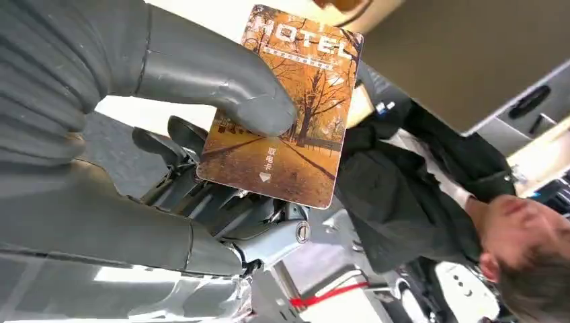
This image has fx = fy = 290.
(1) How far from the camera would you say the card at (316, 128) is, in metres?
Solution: 0.121 metres
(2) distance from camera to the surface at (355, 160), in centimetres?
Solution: 58.8 centimetres
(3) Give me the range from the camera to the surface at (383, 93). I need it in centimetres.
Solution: 58.5 centimetres
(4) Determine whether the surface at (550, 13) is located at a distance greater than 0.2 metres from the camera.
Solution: yes
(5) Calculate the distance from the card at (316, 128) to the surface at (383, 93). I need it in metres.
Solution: 0.516 metres
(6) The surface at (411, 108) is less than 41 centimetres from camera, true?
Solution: no
